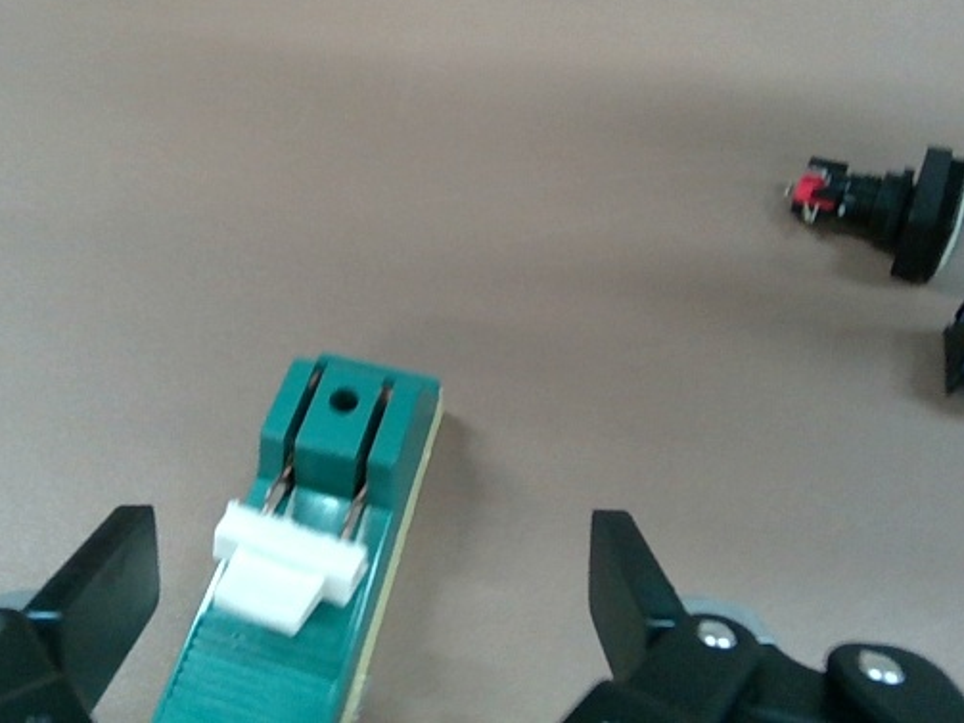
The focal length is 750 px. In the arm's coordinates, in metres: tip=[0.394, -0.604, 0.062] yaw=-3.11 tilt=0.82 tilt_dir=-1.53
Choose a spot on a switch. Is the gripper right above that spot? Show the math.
Switch: pixel (271, 574)
Going straight down, the gripper lands at: (388, 641)
Gap right in the picture: about -0.027 m
Gap up in the picture: about 0.004 m
Picture right, in the arm's axes = (cos(yaw), sin(yaw)) = (cos(-3.11), sin(-3.11)) = (-1.000, -0.032)
Picture up, in the arm's axes = (-sin(yaw), cos(yaw)) = (0.032, -1.000)
Move = gap right * picture right + gap up * picture up = -0.027 * (-1.000, -0.032) + 0.004 * (0.032, -1.000) = (0.027, -0.003) m
Goal = tip + move = (0.394, -0.604) + (0.027, -0.003) = (0.421, -0.607) m
Length of the move = sqrt(0.027^2 + (-0.003)^2) = 0.027 m
Lined up (within 0.02 m)? 0.027 >= 0.02, so no
